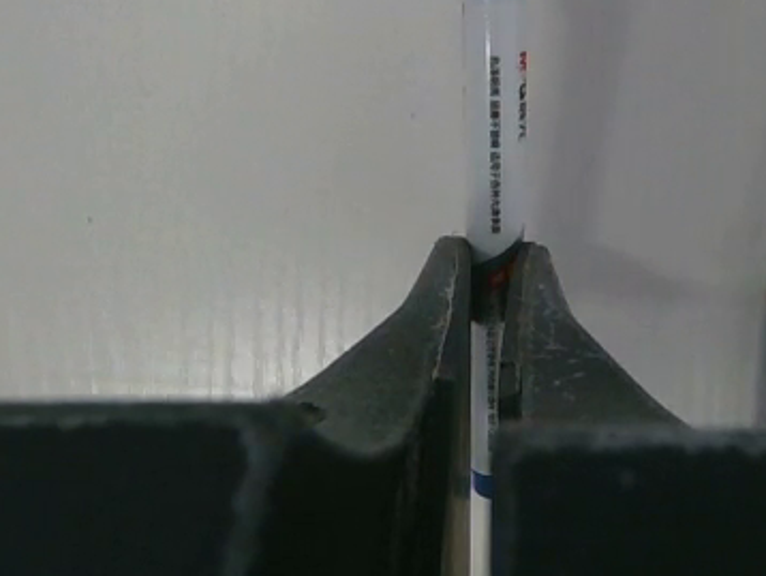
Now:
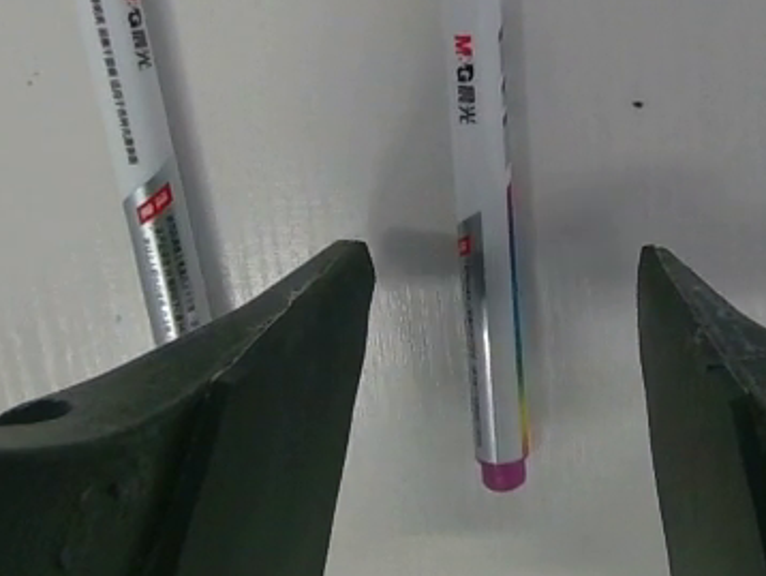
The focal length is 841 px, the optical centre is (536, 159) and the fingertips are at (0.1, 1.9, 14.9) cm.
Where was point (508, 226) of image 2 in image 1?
out of view
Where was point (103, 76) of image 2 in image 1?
[485, 147]
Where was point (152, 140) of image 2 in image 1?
[517, 213]
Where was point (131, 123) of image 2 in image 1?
[502, 194]
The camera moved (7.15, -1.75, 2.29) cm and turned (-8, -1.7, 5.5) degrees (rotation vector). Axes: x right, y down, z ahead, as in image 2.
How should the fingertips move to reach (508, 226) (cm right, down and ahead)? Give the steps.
Match in image 1: out of view, so can't triangulate
Depth ≈ 15.2 cm
Right of the camera = (x − centre x) × depth ÷ focal length = (508 − 536) × 15.2 ÷ 841 = -0.5 cm
Down from the camera = (y − centre y) × depth ÷ focal length = (226 − 159) × 15.2 ÷ 841 = 1.2 cm
From the fingertips = (right, down, depth) − fingertips = (-0.5, 1.2, 15.2) − (0.1, 1.9, 14.9) = (-0.6, -0.7, 0.3) cm
Between the fingers? maybe
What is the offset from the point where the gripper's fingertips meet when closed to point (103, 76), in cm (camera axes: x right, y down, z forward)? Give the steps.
Match in image 1: (485, 147)
Lens distortion: small
Corrected for the turn = (485, 147) rotated by (8, 1.7, -5.5) degrees = (503, 33)
Parallax in x = 503 − 103 = 400 px
Pixels from centre = 503 − 536 = -33 px
Depth = (focal length × move right − pixels from centre × move ahead) ÷ parallax = (841 × 7.15 − (-33) × 2.29) ÷ 400 = (6013.15 − (-75.57)) ÷ 400 = 6088.72 ÷ 400 = 15.2 cm
Right of the camera = (x − centre x) × depth ÷ focal length = (103 − 536) × 15.2 ÷ 841 = -7.8 cm
Down from the camera = (y − centre y) × depth ÷ focal length = (76 − 159) × 15.2 ÷ 841 = -1.5 cm
From the fingertips = (right, down, depth) − fingertips = (-7.8, -1.5, 15.2) − (0.1, 1.9, 14.9) = (-7.9, -3.4, 0.3) cm
Between the fingers? no
